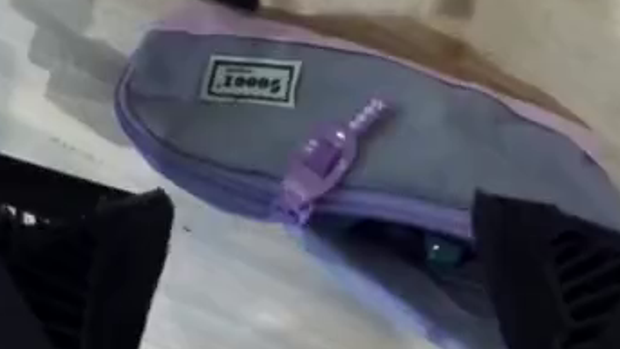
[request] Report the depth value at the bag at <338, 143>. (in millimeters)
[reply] 234 mm
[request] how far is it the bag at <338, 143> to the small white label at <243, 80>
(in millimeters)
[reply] 57 mm
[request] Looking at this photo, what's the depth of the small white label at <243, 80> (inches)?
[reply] 10.5 in
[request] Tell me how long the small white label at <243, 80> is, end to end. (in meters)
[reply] 0.038 m
